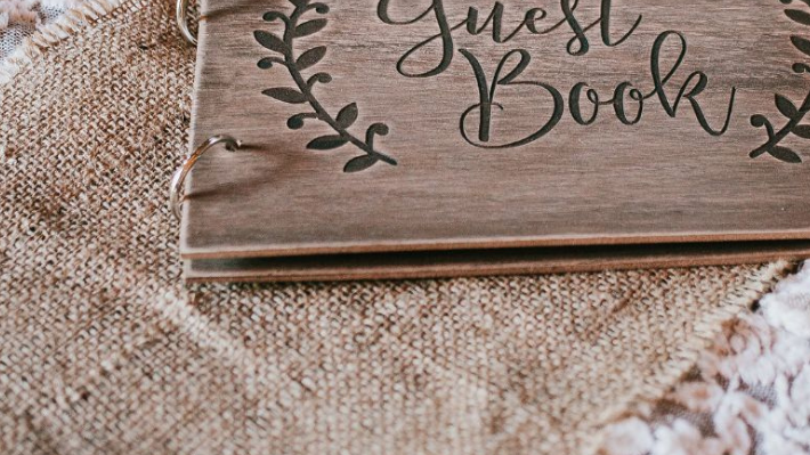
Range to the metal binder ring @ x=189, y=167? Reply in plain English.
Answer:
It's about 22.1 inches away.
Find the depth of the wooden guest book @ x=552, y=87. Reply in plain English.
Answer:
23.2 inches from the camera.
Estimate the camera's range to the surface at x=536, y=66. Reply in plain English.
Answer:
I'd estimate 23.5 inches.
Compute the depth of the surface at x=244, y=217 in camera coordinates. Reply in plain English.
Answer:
The camera is 21.8 inches from the surface at x=244, y=217.
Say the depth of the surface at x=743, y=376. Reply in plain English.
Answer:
Looks like 21.3 inches.
